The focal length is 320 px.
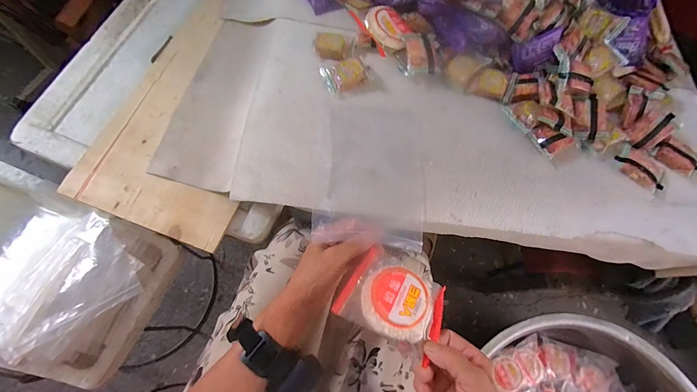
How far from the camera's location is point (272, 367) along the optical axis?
338 mm

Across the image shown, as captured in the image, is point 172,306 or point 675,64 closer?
point 675,64

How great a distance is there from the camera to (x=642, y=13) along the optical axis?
0.471 metres

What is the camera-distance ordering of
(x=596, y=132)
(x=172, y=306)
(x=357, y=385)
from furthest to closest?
(x=172, y=306) > (x=596, y=132) > (x=357, y=385)

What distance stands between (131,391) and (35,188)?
0.507m

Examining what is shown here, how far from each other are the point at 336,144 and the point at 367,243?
0.142 meters

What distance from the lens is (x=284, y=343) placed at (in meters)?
0.354

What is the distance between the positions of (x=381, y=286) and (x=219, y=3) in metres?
0.531

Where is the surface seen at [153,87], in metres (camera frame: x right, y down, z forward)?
(-0.292, -0.162, 0.478)

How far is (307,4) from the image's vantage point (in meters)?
0.527

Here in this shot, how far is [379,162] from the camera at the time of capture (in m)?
0.432

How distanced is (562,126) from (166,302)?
2.823 feet

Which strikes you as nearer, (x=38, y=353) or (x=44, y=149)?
(x=38, y=353)

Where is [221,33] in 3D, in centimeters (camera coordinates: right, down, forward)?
(-20.6, -26.4, 51.9)

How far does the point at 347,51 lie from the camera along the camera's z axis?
484 millimetres

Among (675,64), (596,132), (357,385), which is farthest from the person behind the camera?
(675,64)

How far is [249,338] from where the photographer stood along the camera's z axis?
1.122 feet

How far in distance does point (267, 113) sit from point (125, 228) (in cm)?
26.7

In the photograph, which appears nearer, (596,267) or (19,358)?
(19,358)

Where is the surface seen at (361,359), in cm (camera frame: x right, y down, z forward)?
(1.7, 20.9, 40.9)

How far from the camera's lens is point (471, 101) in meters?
0.470

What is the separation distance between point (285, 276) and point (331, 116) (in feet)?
0.730

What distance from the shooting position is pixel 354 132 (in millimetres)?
445
